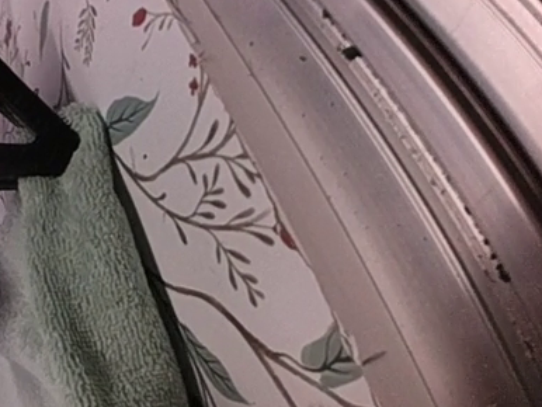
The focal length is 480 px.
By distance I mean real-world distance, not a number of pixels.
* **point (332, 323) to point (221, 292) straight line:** 3.4 centimeters
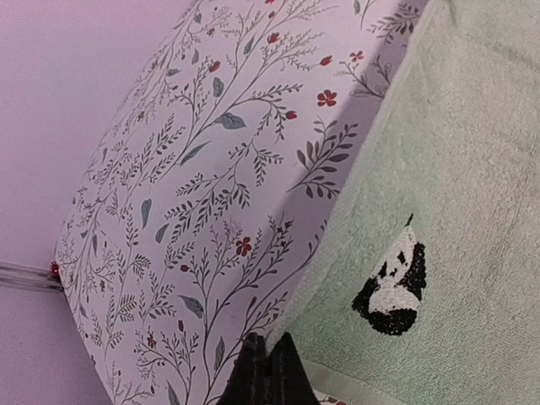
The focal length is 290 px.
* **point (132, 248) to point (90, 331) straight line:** 14.6 centimeters
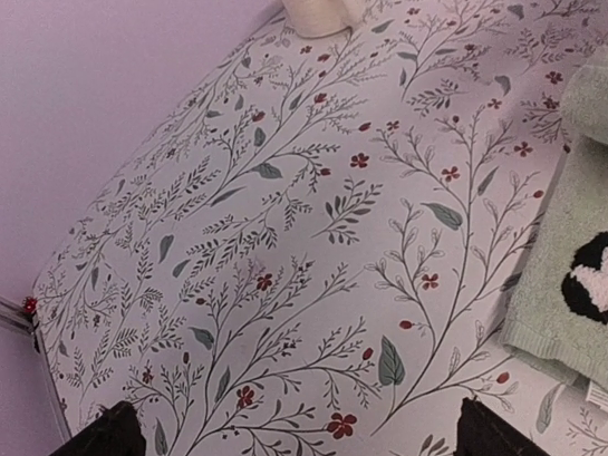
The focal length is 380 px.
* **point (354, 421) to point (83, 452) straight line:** 18.6 centimeters
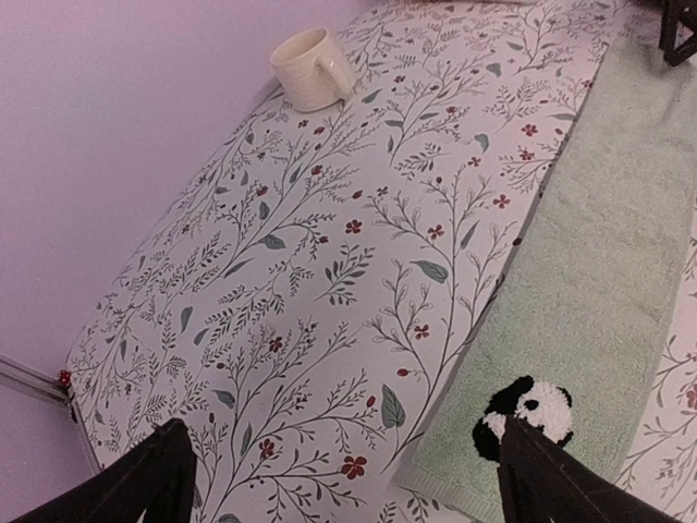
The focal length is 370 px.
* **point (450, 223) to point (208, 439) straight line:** 28.3 centimeters
